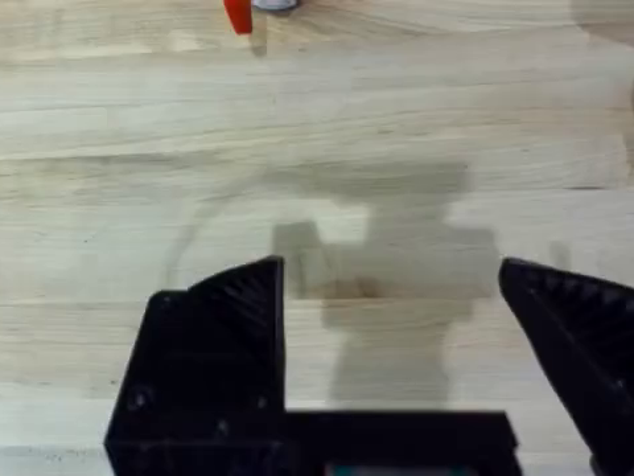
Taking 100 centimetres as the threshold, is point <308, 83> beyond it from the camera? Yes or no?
No.

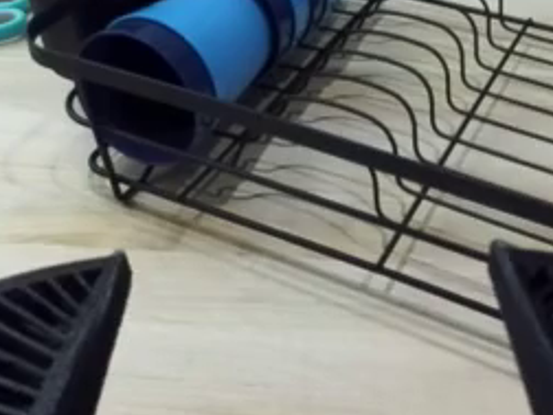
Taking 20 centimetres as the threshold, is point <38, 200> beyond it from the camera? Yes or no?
Yes.

